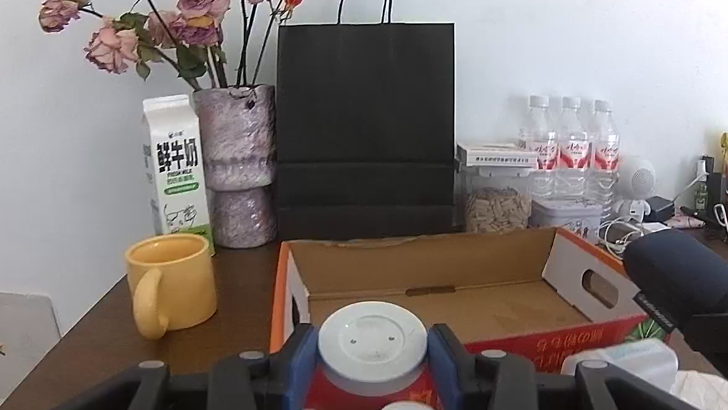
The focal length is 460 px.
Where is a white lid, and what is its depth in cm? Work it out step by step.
Location: (371, 345)
Opposite edges: (318, 348), (426, 348)
Size in pixels = 426 - 318 = 108 px
Physical size ≈ 3.2 cm
Depth = focal length * physical size / size in pixels = 460 * 3.2 / 108 = 13.6 cm
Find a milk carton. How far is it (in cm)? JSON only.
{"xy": [171, 149], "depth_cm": 58.3}
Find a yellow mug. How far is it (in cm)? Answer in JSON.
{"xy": [171, 276], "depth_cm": 42.7}
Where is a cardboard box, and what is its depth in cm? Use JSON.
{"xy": [543, 295], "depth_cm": 51.7}
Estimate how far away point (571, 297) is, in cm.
49.0
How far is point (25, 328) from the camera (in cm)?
84.0
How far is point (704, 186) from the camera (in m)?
0.760
